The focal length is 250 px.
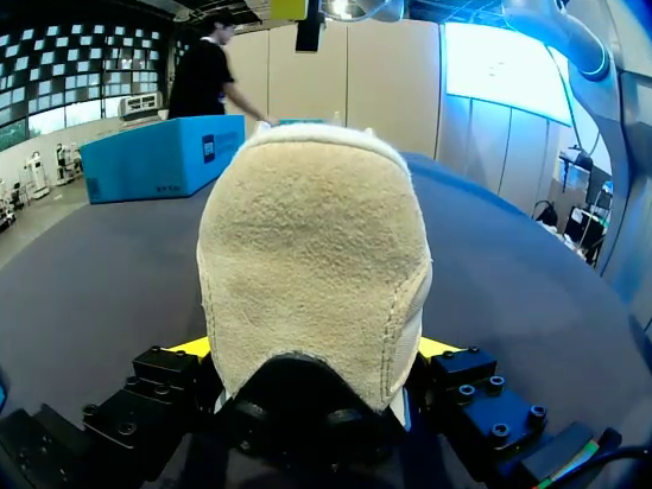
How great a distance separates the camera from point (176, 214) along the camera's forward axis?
0.320 m

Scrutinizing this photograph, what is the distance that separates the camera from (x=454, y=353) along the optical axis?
0.079 meters

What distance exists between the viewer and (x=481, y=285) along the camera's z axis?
0.644 ft

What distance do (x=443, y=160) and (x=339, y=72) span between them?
3.972 feet

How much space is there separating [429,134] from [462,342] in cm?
217.2

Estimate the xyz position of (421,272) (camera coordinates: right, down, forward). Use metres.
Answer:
(0.027, 0.008, 0.069)

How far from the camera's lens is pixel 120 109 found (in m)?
2.266

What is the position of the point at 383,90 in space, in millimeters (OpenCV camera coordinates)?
(501, -1311, 1823)

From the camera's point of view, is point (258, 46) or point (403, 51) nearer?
point (403, 51)

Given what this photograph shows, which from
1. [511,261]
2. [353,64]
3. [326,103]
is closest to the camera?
[511,261]

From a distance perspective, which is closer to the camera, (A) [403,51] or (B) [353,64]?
(A) [403,51]

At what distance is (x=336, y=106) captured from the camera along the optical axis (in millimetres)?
2008

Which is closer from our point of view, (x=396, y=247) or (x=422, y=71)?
(x=396, y=247)

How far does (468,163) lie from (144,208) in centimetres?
237.3

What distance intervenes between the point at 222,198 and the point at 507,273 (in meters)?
0.266

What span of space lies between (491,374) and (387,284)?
0.054 m

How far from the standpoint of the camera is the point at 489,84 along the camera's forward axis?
1276mm

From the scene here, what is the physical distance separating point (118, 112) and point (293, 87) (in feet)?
8.964

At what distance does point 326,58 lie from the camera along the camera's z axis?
1.805m

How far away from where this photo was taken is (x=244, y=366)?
0.067 meters

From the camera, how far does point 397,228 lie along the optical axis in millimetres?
65

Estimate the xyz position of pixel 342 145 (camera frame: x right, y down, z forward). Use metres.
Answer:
(0.004, -0.026, 0.061)

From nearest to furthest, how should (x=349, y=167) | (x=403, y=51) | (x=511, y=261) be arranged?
(x=349, y=167), (x=511, y=261), (x=403, y=51)
